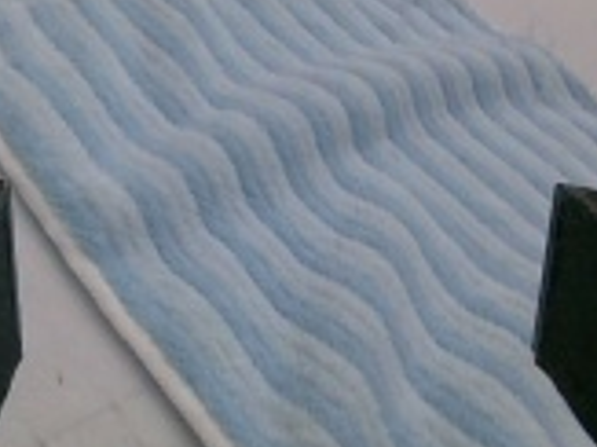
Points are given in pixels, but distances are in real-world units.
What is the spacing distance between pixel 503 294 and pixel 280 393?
0.301 feet

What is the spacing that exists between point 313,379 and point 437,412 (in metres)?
0.03

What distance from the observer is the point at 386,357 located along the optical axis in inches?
8.85

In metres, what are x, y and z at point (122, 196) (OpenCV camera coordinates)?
(-0.053, -0.008, 0.234)

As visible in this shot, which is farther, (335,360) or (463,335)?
(463,335)

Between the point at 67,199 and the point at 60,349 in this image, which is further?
the point at 67,199

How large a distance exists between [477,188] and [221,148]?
0.10 m

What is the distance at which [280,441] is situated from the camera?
194mm

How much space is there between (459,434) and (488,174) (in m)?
0.12

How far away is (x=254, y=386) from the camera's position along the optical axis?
20.3cm

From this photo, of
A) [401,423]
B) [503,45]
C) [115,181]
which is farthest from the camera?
[503,45]

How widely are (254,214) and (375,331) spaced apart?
0.168 ft

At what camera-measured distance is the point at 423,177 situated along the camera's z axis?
0.29m

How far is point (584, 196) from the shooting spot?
0.332 feet

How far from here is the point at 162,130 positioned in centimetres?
26.1

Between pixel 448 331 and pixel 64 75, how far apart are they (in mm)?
150

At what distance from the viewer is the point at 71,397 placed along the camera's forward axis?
0.18 m

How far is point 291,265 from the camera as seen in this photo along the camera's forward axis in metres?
0.24

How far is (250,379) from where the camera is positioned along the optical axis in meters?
0.20

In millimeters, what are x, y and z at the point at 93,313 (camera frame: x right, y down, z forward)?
(-53, 23, 201)

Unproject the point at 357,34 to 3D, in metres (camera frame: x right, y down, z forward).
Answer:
(0.025, -0.084, 0.355)

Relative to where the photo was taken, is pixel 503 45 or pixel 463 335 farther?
pixel 503 45

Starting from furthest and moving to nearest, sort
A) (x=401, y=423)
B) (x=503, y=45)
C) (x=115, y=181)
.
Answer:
(x=503, y=45) → (x=115, y=181) → (x=401, y=423)
